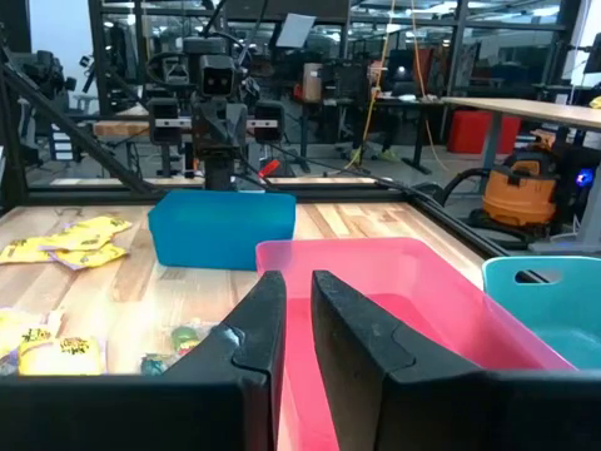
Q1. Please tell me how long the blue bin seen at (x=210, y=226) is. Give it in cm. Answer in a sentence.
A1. The length of the blue bin seen at (x=210, y=226) is about 17.6 cm.

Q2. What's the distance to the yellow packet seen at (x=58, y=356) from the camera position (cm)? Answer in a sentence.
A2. In this image, the depth of the yellow packet seen at (x=58, y=356) is roughly 32.8 cm.

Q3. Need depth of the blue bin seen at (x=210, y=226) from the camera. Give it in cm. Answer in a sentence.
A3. The picture puts the blue bin seen at (x=210, y=226) at a depth of 49.6 cm.

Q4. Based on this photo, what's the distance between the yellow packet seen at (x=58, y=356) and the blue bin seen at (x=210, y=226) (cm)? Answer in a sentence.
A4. The actual distance between the yellow packet seen at (x=58, y=356) and the blue bin seen at (x=210, y=226) is close to 22.2 cm.

